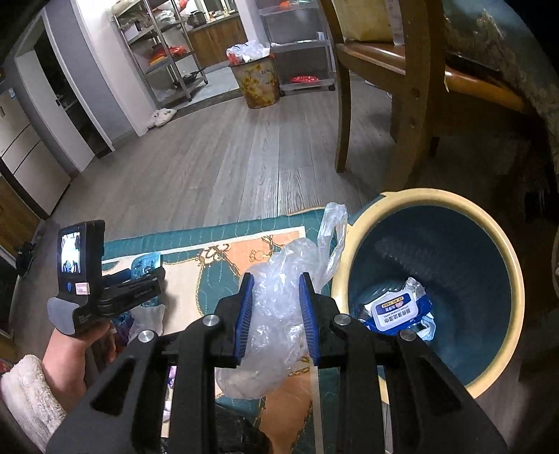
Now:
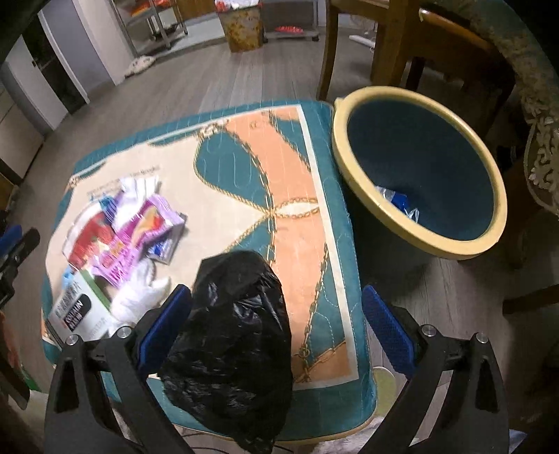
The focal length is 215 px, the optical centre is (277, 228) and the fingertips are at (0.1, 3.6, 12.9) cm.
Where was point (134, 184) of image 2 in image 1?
[143, 313]
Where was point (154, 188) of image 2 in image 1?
[160, 319]
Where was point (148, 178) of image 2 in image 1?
[155, 308]
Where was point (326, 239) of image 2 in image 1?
[312, 398]
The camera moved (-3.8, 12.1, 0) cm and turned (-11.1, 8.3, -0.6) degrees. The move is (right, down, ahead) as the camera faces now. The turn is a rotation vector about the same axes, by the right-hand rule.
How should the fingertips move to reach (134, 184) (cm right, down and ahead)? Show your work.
Same point in image 1: (143, 313)
Lens distortion: too large to triangulate
Estimated depth ≈ 21.9 cm
Right of the camera ≈ -17.6 cm
Down from the camera ≈ -5.5 cm
From the fingertips = (right, down, depth) − fingertips = (-17.6, -5.5, 21.9) − (0.1, 3.6, 12.9) = (-17.7, -9.1, 9.0) cm
Between the fingers? no
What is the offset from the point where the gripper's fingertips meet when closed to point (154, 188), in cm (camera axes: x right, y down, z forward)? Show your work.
Same point in image 1: (160, 319)
Lens distortion: too large to triangulate
Estimated depth ≈ 23.3 cm
Right of the camera ≈ -15.3 cm
Down from the camera ≈ -5.1 cm
From the fingertips = (right, down, depth) − fingertips = (-15.3, -5.1, 23.3) − (0.1, 3.6, 12.9) = (-15.4, -8.7, 10.4) cm
Between the fingers? no
